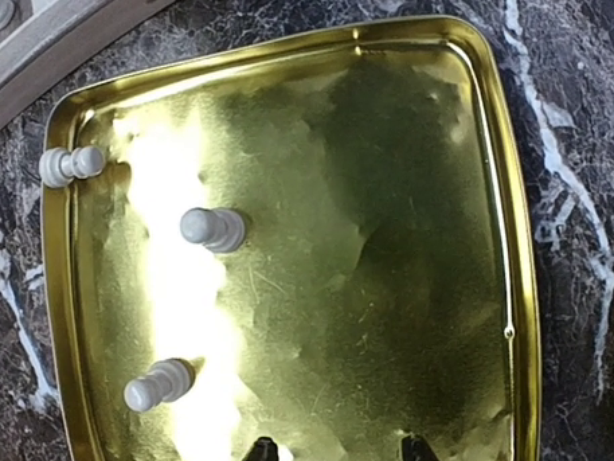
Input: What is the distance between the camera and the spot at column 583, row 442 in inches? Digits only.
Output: 5
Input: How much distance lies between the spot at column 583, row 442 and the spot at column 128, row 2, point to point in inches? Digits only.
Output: 10
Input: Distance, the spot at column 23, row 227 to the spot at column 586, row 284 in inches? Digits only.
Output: 9
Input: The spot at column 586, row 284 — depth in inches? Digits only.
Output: 5
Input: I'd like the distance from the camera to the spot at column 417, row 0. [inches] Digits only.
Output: 6
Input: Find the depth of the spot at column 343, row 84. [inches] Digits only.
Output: 6
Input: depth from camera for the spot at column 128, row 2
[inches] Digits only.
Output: 6
